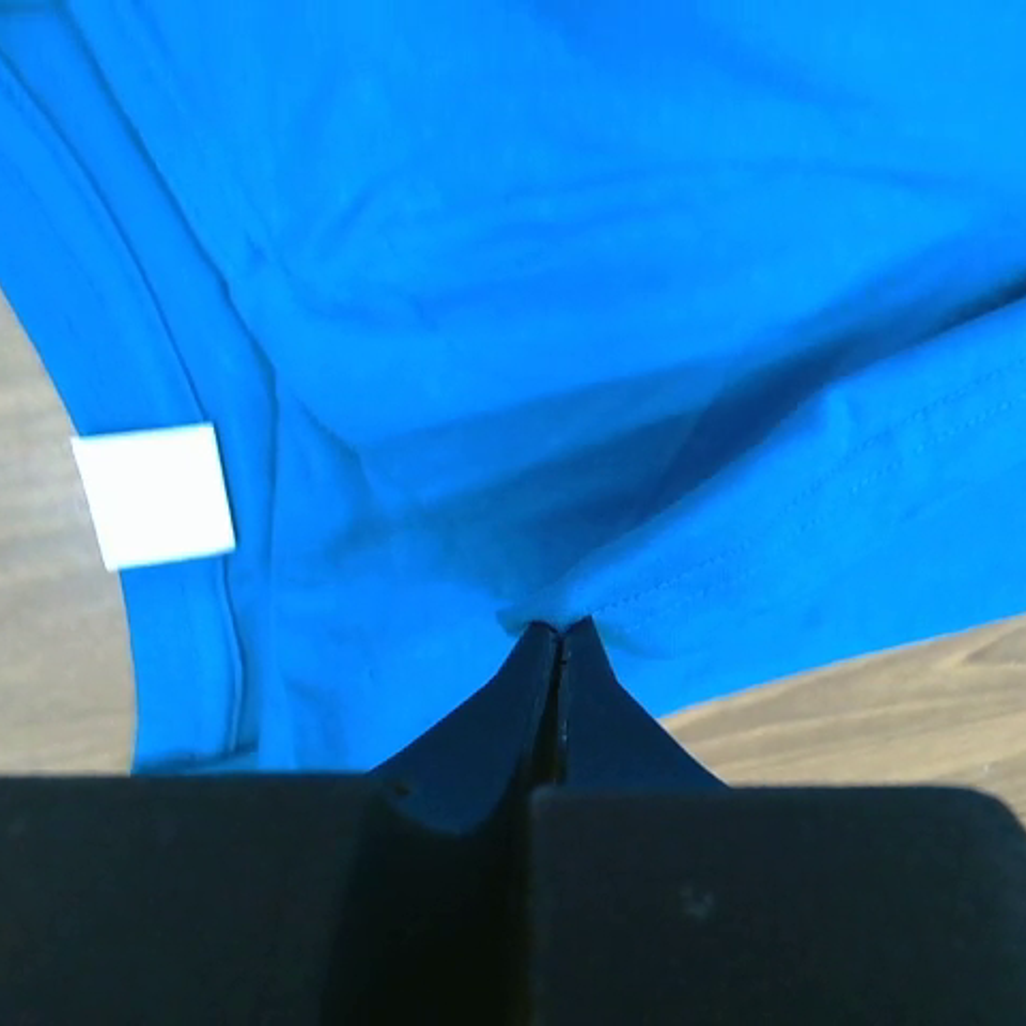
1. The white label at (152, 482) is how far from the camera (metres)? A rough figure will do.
0.16 m
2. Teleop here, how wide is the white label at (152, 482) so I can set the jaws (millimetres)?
25 mm
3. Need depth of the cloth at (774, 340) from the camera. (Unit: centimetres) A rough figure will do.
18 cm
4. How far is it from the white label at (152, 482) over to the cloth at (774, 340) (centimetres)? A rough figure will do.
13 cm
